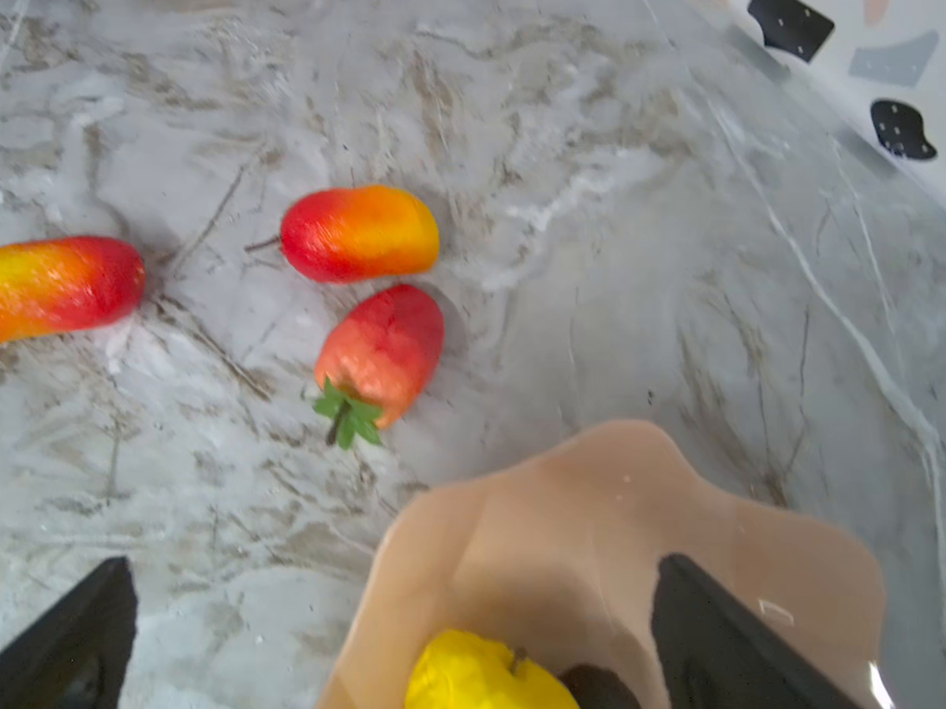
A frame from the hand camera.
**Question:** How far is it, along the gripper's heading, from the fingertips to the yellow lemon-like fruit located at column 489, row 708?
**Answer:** approximately 0.035 meters

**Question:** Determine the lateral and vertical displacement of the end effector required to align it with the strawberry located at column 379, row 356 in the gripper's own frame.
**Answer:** 0.005 meters left; 0.046 meters down

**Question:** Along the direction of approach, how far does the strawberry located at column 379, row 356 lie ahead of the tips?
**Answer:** approximately 0.134 meters

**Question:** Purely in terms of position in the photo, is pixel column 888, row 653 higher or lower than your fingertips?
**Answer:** lower

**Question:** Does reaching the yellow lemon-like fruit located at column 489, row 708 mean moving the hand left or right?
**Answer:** right

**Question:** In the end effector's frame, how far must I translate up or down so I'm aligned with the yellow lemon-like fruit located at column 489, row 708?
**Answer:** 0.110 meters down

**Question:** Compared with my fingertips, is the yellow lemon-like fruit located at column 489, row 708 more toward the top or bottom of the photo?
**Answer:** bottom

